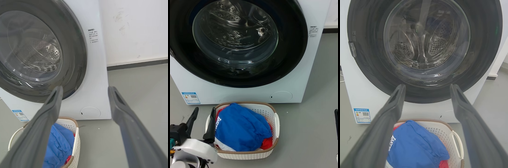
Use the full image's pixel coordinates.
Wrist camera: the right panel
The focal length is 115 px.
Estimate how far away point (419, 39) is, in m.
0.440
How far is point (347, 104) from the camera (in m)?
0.734
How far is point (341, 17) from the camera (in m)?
0.330
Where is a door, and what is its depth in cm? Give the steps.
Pixel: (483, 46)
Edge pixels: (351, 51), (496, 51)
Apparent span = 496 - 351 = 145 px
True span: about 48.7 cm
Depth = focal length * true span / apparent span = 115 * 48.7 / 145 = 38.6 cm
